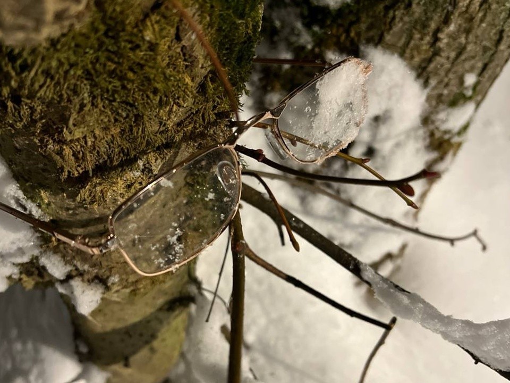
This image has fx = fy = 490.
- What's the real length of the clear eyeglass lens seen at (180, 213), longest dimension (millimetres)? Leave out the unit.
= 48
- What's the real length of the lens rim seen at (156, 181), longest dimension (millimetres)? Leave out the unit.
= 48
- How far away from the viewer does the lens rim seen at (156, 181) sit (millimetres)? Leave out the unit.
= 151
